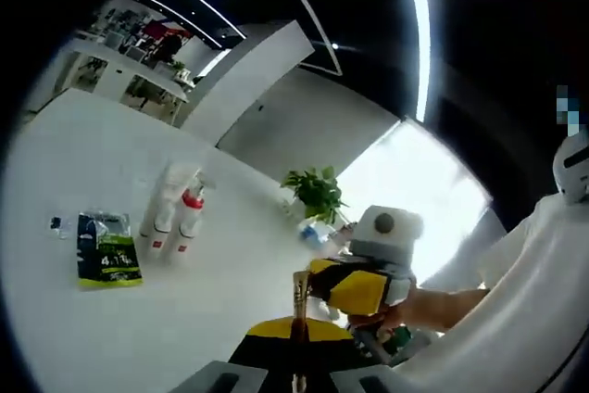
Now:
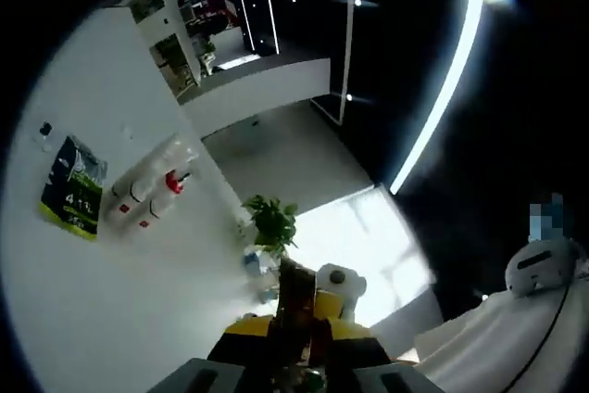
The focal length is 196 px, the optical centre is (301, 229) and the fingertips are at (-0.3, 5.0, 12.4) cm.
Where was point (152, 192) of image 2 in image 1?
[175, 218]
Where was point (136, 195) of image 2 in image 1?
[161, 228]
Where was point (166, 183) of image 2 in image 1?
[185, 204]
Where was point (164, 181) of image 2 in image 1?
[182, 203]
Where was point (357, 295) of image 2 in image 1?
[411, 239]
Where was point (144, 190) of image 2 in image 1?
[166, 221]
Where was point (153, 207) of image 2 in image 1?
[183, 230]
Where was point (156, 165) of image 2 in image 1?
[166, 194]
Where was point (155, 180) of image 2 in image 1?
[173, 207]
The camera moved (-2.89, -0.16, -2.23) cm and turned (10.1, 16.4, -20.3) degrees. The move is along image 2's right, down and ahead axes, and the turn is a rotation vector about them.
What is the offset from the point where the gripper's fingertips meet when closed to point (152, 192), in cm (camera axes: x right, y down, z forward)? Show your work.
In image 1: (175, 218)
Lens distortion: too large to triangulate
Depth by eye ≈ 22.9 cm
Right of the camera ≈ -22.6 cm
Down from the camera ≈ -5.7 cm
From the fingertips = (right, down, depth) − fingertips = (-22.6, -5.7, 22.9) − (-0.3, 5.0, 12.4) = (-22.3, -10.7, 10.5) cm
Between the fingers? no
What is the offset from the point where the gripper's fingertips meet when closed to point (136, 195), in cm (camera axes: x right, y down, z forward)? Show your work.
In image 1: (161, 228)
Lens distortion: too large to triangulate
Depth by eye ≈ 19.7 cm
Right of the camera ≈ -23.0 cm
Down from the camera ≈ -4.8 cm
From the fingertips = (right, down, depth) − fingertips = (-23.0, -4.8, 19.7) − (-0.3, 5.0, 12.4) = (-22.7, -9.8, 7.3) cm
Between the fingers? no
